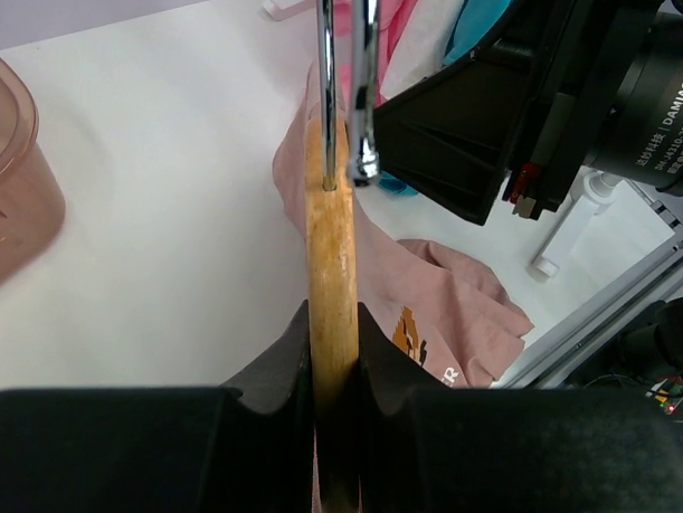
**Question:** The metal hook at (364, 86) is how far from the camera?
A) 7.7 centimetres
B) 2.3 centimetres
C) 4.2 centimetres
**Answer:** A) 7.7 centimetres

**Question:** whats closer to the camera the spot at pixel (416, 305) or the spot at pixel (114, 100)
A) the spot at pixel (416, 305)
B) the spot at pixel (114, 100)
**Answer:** A) the spot at pixel (416, 305)

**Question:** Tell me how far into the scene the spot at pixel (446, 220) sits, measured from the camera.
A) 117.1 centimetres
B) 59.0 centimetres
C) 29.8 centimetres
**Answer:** B) 59.0 centimetres

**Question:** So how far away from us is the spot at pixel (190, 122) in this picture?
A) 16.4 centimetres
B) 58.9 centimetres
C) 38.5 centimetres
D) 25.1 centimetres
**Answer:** B) 58.9 centimetres

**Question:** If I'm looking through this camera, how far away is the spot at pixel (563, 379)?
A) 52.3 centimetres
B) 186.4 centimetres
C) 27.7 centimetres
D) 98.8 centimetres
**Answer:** A) 52.3 centimetres

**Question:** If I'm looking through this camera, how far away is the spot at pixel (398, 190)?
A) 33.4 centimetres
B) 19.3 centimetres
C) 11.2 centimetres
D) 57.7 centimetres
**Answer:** D) 57.7 centimetres

